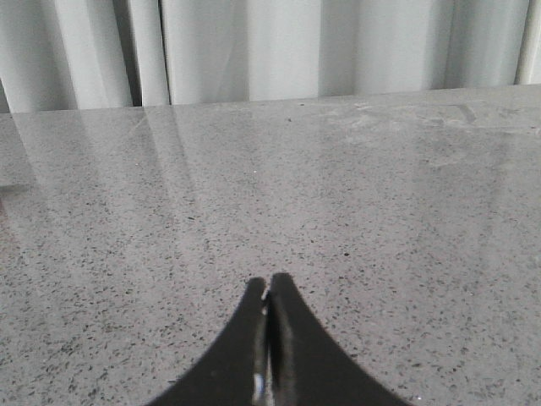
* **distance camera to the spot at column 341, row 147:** 448 mm
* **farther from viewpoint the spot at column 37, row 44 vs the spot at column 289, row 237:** The spot at column 37, row 44
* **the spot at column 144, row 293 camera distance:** 248 mm
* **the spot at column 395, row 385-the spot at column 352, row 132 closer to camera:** The spot at column 395, row 385
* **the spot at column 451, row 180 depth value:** 359 mm
